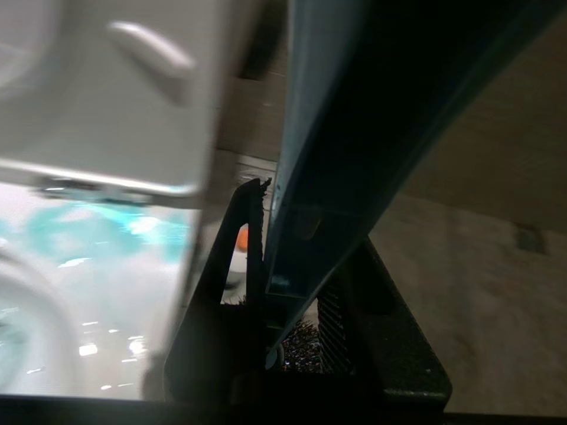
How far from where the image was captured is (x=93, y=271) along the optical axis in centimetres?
33.6

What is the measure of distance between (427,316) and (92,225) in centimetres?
77.2

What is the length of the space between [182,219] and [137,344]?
0.406 ft

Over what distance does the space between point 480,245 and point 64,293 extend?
3.244ft

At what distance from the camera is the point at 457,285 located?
948mm

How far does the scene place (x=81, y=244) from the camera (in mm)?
341

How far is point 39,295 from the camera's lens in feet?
1.04

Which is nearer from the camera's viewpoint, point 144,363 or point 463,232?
point 144,363

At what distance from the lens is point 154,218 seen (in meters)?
0.37

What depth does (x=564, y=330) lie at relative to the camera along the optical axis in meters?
0.99

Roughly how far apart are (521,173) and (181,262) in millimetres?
842

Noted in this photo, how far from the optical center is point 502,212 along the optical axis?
3.372 feet

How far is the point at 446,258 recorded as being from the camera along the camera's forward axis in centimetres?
97.3

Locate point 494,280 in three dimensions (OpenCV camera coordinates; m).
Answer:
(0.523, 0.170, 0.992)

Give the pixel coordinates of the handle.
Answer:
(344, 117)

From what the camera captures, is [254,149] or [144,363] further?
[254,149]

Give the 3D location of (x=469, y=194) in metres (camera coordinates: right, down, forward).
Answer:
(0.455, -0.044, 0.978)
